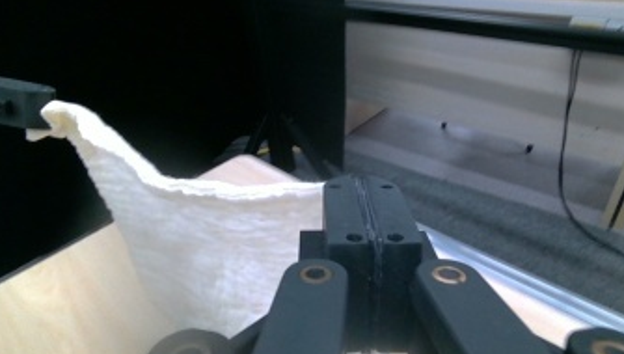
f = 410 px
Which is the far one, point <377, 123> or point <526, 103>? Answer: point <377, 123>
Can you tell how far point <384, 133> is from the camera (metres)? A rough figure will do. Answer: about 2.1 meters
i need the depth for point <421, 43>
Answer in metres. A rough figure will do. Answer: about 1.5 meters
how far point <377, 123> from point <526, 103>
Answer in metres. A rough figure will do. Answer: about 0.9 meters
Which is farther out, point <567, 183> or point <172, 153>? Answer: point <567, 183>
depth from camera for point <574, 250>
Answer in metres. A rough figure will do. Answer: about 1.3 meters
